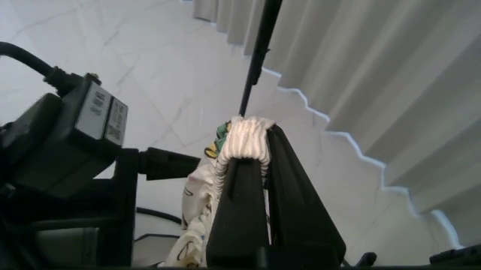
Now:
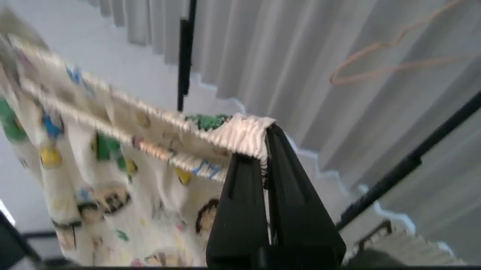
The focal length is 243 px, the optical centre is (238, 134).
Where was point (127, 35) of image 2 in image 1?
[193, 11]
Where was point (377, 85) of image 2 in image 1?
out of view
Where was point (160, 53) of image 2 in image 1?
[224, 32]
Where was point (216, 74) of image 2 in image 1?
[281, 60]
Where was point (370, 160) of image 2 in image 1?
[459, 184]
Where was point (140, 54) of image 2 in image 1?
[204, 32]
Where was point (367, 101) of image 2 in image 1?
[475, 115]
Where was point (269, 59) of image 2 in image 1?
[348, 50]
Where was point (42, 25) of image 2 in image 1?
out of view
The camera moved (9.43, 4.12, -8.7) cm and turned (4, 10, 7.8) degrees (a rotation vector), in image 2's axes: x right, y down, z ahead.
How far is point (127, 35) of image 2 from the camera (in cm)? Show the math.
In image 1: (193, 11)
Lens distortion: small
Without the rotation = (193, 11) rotated by (-4, -10, -7.8) degrees = (134, 36)
Disparity in x = 134 - 127 = 7 px, too small to triangulate
Depth by eye ~ 192.8 cm
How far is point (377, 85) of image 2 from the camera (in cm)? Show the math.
In image 1: out of view, so can't triangulate
Depth by eye ~ 103.9 cm
